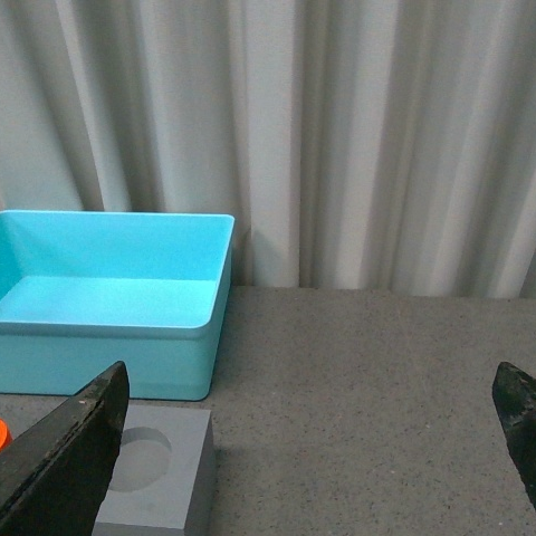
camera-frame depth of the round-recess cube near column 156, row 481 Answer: approx. 28.0 centimeters
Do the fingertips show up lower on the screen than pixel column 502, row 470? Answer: no
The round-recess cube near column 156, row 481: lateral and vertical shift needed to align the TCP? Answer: 7.7 centimeters left and 18.5 centimeters down
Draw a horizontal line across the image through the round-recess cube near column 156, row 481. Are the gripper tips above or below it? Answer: above
